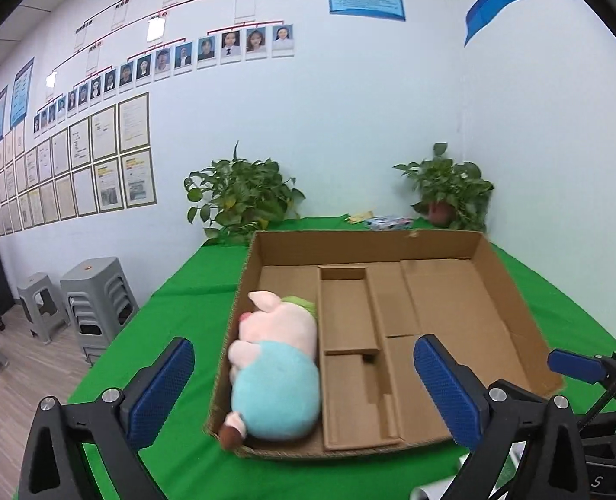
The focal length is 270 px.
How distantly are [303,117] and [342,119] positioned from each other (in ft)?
0.610

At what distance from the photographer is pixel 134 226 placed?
133.0cm

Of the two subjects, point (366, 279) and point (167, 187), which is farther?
point (167, 187)

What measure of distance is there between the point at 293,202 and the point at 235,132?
45.6 centimetres

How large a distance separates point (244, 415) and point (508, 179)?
114.4 centimetres

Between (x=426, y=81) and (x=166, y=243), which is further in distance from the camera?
(x=166, y=243)

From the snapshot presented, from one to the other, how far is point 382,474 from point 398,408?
0.089 m

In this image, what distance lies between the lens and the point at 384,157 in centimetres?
120.3

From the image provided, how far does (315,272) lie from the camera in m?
0.494

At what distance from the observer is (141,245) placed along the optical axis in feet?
4.498

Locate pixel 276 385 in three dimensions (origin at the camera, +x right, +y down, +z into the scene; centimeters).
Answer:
(-3.1, 13.3, 23.6)

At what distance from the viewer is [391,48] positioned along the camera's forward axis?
990 millimetres

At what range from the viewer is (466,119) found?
104.3cm

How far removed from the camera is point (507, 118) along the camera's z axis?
740 millimetres

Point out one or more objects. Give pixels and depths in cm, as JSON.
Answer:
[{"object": "light blue shirt", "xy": [276, 366], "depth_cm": 25.1}, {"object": "shallow cardboard box", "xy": [514, 302], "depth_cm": 34.3}]

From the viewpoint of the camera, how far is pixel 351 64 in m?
1.037

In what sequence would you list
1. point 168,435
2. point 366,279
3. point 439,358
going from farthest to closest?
point 366,279
point 168,435
point 439,358

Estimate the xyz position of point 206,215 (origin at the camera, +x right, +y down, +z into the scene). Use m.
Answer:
(-0.427, -0.149, 1.060)
